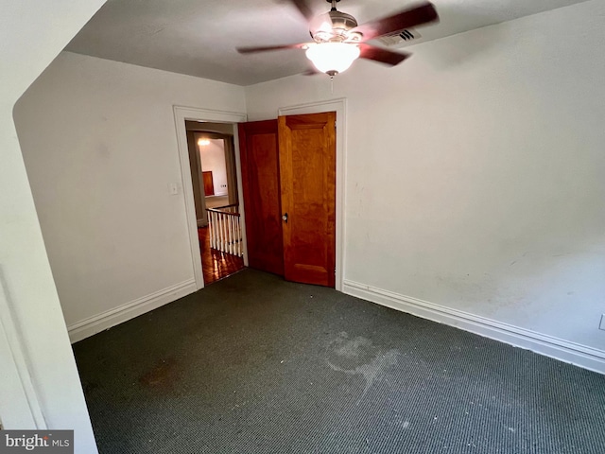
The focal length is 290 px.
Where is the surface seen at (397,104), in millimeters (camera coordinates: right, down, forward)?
(843, -1086, 2584)

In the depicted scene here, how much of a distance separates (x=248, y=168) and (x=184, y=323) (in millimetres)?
2009

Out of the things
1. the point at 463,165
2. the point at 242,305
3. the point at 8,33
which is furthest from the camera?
the point at 242,305

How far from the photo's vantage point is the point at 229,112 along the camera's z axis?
3.53m

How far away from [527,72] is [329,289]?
8.54 feet

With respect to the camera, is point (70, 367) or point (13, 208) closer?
point (13, 208)

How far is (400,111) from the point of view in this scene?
8.46ft

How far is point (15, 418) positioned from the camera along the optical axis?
968 mm

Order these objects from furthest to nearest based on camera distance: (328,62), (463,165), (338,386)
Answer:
(463,165), (338,386), (328,62)

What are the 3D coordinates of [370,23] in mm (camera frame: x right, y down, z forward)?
(320, -963, 1377)

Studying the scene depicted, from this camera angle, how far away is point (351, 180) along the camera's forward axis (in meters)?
3.01

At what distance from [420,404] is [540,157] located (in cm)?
187

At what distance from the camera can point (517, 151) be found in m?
2.13

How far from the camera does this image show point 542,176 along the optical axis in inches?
81.4

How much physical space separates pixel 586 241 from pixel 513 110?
1.04m

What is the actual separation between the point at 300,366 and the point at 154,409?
3.27 ft

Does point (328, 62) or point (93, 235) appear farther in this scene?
point (93, 235)

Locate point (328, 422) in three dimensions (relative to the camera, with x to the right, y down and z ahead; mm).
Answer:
(156, 1169, 1743)

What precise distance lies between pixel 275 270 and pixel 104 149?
2313mm

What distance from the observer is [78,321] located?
2.57 metres

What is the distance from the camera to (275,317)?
2.88 m

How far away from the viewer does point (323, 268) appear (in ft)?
11.3

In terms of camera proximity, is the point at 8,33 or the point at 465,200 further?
the point at 465,200
